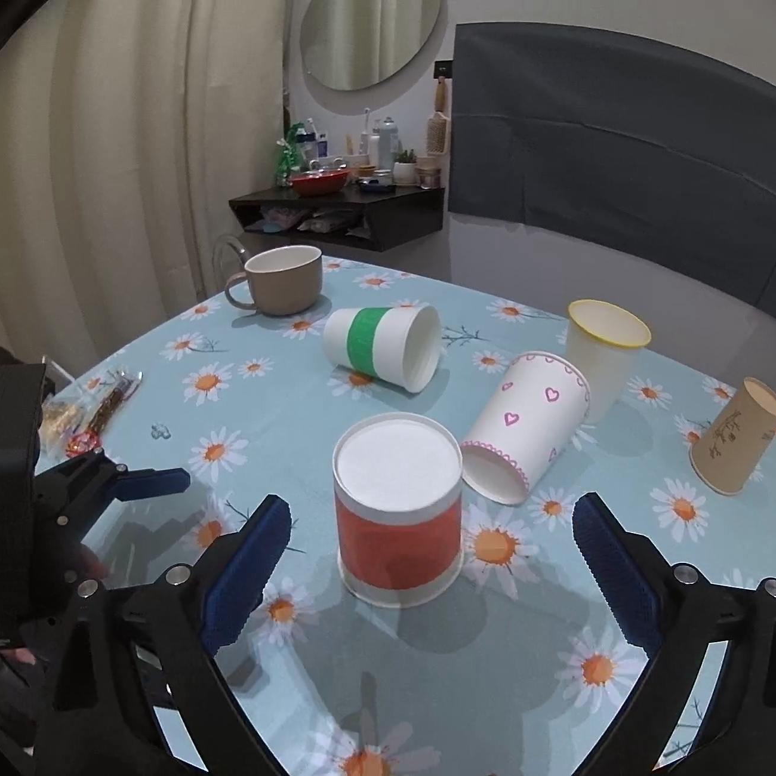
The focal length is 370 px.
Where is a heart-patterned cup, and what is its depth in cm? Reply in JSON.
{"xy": [529, 421], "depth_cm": 21.8}
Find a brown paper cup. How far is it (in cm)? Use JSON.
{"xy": [724, 456], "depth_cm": 23.0}
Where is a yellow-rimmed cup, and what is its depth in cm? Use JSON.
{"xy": [605, 335], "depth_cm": 25.9}
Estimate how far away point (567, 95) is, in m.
0.625
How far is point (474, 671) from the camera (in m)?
0.152
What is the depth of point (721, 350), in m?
0.745
